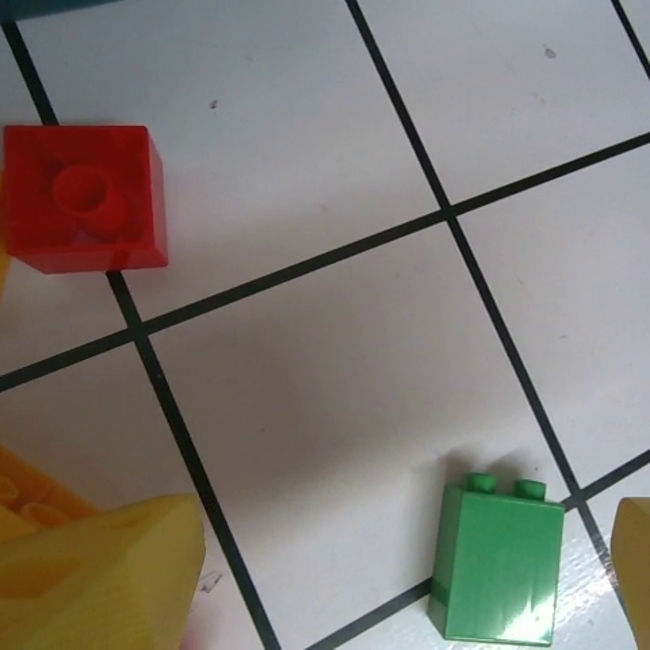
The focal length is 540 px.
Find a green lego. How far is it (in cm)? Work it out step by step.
Position in the image: (500, 540)
Edges: (436, 554), (558, 565)
Size in the image = sqrt((558 - 436)^2 + (565 - 554)^2) = 122 px
Real size ≈ 3.4 cm
Depth = focal length * real size / size in the image = 540 * 3.4 / 122 = 15.0 cm
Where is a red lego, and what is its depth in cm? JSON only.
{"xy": [81, 186], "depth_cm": 12.9}
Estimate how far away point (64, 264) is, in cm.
13.5
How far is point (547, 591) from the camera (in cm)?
14.7
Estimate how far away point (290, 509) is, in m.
0.15
